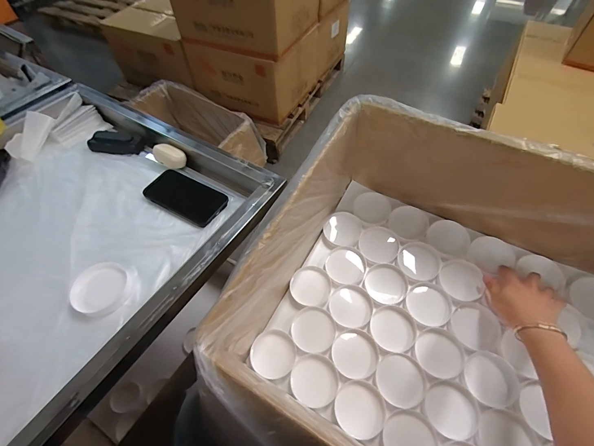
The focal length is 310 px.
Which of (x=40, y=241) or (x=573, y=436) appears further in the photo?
(x=40, y=241)

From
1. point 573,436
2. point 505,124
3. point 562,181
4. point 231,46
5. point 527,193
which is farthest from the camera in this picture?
point 231,46

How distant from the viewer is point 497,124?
1103 mm

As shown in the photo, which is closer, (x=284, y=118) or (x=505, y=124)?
(x=505, y=124)

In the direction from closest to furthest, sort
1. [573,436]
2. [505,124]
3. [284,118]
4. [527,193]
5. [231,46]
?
1. [573,436]
2. [527,193]
3. [505,124]
4. [231,46]
5. [284,118]

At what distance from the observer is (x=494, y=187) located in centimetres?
51.9

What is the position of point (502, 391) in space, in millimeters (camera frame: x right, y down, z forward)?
(321, 262, 481)

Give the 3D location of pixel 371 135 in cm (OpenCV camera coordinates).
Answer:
(13.5, -15.8, 55.6)

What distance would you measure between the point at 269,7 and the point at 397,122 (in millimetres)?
1023

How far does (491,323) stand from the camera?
52.7 cm

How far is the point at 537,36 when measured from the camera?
151.2 centimetres

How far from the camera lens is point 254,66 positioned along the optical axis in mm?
1441

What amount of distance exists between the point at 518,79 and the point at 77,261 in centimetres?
168.2

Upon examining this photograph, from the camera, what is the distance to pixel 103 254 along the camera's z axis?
1.599ft

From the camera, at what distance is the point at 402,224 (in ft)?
2.09

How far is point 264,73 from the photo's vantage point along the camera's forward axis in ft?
4.69

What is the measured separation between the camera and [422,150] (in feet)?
1.78

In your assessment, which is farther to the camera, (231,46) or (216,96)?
(216,96)

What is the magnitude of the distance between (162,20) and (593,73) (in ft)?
7.07

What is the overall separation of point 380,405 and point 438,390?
3.78 inches

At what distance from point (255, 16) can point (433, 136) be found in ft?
3.64

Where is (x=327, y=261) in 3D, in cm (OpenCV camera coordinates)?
(6.0, 7.5, 60.5)

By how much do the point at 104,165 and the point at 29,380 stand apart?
1.276 ft
